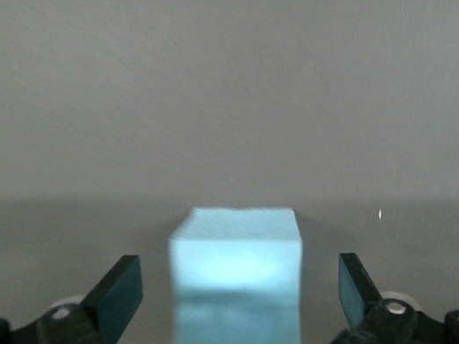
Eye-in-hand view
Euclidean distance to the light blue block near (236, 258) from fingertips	0.017 meters
